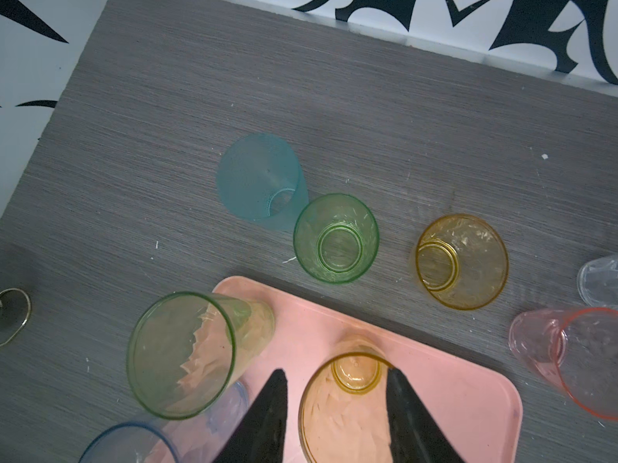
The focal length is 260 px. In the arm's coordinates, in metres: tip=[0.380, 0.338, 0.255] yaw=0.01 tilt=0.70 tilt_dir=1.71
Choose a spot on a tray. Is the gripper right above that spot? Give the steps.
Tray: pixel (469, 397)
Where the gripper would land: (355, 320)
Error right in the picture ≈ 0.130 m
Error up in the picture ≈ -0.080 m
Picture right, in the arm's axes = (cos(yaw), sin(yaw)) = (cos(0.01), sin(0.01)) = (1.000, 0.010)
Picture up, in the arm's axes = (-sin(yaw), cos(yaw)) = (-0.010, 1.000)
Move = error right × picture right + error up × picture up = 0.130 × (1.000, 0.010) + (-0.080) × (-0.010, 1.000) = (0.131, -0.079) m
Goal = tip + move = (0.380, 0.338) + (0.131, -0.079) = (0.511, 0.259) m
Length of the move = √(0.131² + (-0.079)²) = 0.153 m
Lined up (within 0.02 m)? 0.153 ≥ 0.02, so no
